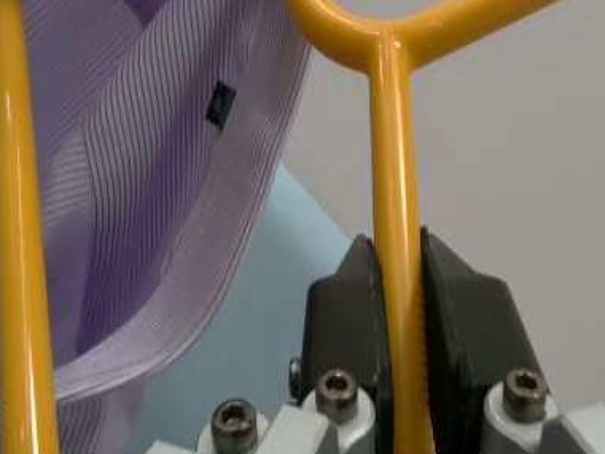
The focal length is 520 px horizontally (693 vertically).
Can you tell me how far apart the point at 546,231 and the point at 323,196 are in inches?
11.63

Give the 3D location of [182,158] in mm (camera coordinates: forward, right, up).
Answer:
(182, -40, 17)

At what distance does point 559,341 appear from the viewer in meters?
0.636

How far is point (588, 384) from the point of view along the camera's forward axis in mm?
625

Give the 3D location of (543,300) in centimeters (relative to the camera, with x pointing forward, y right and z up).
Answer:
(64.2, 31.4, -7.1)

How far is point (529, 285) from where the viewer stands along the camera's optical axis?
25.48 inches

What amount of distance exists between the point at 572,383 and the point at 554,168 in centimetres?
21.0

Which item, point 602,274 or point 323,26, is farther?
point 602,274

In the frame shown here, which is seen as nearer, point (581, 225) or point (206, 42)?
point (206, 42)

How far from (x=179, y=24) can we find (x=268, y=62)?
30 mm

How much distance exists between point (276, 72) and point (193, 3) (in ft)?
0.103

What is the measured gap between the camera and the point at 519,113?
2.139ft

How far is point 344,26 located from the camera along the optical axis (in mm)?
146

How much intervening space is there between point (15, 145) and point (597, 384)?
680 mm

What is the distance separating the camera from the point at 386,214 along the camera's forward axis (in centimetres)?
13.1

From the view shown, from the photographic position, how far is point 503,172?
65.6cm

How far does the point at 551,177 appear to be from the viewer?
64.2 centimetres

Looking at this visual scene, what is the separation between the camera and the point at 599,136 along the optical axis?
62.8cm

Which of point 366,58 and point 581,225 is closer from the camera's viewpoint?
point 366,58

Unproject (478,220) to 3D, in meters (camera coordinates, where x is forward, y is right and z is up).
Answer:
(0.663, 0.232, 0.006)

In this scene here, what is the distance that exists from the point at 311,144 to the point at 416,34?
0.571 m
